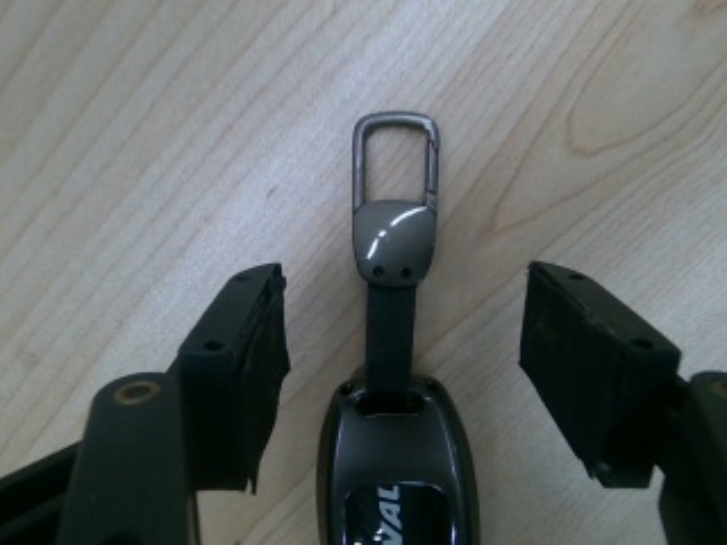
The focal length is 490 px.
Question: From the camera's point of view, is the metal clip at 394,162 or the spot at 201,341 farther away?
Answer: metal clip at 394,162

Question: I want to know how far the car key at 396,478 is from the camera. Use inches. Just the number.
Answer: 4.5

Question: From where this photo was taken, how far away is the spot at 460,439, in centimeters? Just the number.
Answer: 11.9

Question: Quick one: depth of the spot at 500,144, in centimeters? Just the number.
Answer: 12.6

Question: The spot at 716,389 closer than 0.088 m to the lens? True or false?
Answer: True

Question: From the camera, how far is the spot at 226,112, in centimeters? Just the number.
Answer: 12.8

